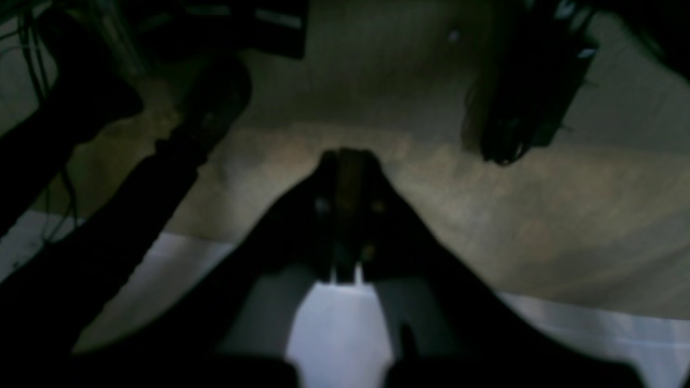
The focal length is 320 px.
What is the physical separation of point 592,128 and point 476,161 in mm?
205

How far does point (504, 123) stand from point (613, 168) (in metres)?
0.25

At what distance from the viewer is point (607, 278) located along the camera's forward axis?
81.9 cm

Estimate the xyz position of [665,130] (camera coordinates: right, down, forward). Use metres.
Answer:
(0.560, -0.111, 0.549)

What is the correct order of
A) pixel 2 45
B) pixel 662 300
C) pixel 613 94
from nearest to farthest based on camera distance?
1. pixel 613 94
2. pixel 2 45
3. pixel 662 300

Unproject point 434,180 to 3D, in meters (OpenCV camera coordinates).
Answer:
(0.207, -0.032, 0.738)

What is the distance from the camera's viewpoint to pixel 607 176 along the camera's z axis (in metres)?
0.63

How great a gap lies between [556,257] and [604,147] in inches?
13.05

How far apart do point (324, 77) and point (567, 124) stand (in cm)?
46.5

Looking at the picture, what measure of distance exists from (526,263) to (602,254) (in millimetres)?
166

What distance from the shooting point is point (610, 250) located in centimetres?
75.6

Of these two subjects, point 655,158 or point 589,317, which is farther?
point 589,317

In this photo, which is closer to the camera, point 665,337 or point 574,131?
point 574,131

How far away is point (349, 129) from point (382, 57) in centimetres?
17.1

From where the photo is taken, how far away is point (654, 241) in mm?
713

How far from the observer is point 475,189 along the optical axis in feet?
2.39

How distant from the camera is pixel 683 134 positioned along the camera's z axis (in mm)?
546

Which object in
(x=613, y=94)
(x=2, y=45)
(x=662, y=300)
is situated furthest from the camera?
(x=662, y=300)

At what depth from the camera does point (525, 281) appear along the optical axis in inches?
35.13

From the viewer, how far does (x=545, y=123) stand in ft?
1.79

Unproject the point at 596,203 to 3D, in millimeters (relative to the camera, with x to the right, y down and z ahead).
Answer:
(539, 19, 680)

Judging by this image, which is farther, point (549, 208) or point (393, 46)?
point (549, 208)

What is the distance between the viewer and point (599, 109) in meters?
0.55
